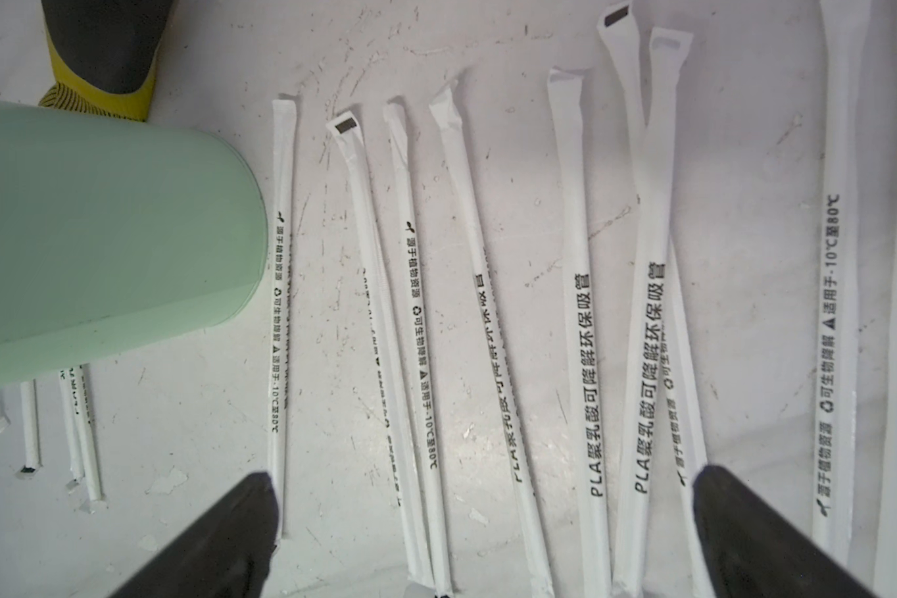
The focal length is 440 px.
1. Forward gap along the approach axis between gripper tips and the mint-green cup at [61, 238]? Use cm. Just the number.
7.3
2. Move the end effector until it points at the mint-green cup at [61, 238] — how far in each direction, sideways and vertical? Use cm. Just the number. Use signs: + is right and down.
[-14.6, -2.1]
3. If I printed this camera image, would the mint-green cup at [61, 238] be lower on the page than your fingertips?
no
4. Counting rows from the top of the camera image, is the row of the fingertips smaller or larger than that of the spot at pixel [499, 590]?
smaller
